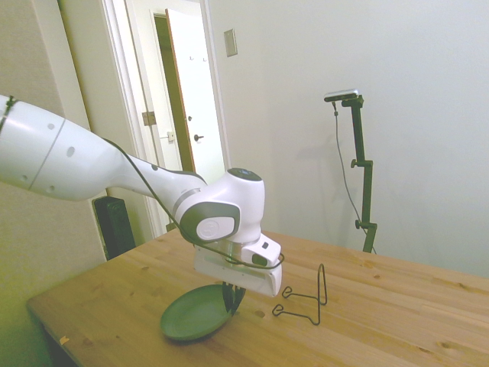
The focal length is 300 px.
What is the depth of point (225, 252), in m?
0.587
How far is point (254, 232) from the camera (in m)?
0.575
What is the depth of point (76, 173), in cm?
38.5
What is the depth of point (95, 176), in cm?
40.6
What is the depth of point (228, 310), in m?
0.675
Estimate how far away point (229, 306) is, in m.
0.670
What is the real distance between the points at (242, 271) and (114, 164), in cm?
33.1
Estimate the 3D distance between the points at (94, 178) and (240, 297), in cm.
40.4
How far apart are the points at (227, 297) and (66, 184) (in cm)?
42.3
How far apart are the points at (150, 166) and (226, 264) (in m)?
0.258
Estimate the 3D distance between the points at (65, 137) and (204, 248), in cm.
35.5
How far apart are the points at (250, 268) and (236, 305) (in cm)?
11.2
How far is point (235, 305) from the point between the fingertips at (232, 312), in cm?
3.7
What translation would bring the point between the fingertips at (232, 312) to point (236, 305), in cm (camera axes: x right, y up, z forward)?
0.9, 2.6, -2.6
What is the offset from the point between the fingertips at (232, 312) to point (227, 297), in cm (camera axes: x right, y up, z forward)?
-1.1, 4.2, -2.3
